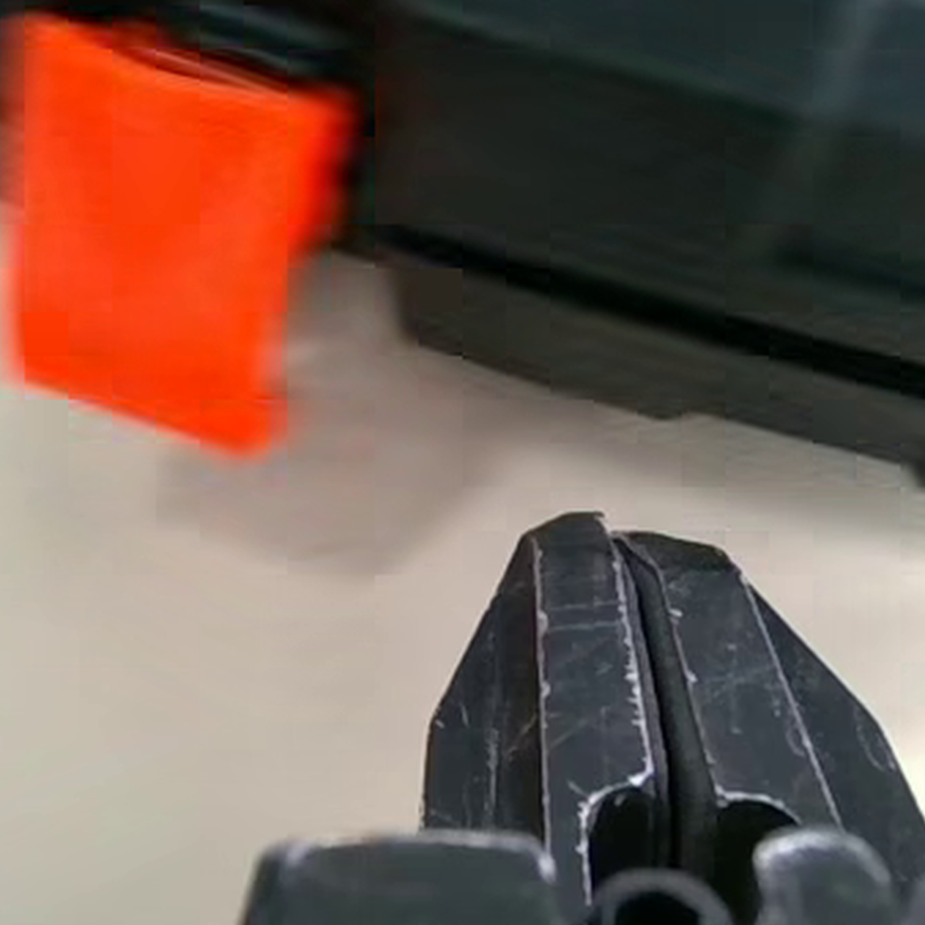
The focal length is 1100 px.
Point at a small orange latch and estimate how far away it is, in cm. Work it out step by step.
Location: (171, 176)
Opposite edges: (97, 404), (192, 56)
Size in pixels = √((192 - 97)² + (404 - 56)²) = 361 px
Physical size ≈ 3.6 cm
Distance from the camera = focal length · physical size / size in pixels = 1100 · 3.6 / 361 = 11.0 cm
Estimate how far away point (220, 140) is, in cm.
10.1
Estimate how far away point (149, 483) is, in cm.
14.2
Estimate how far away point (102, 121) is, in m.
0.101
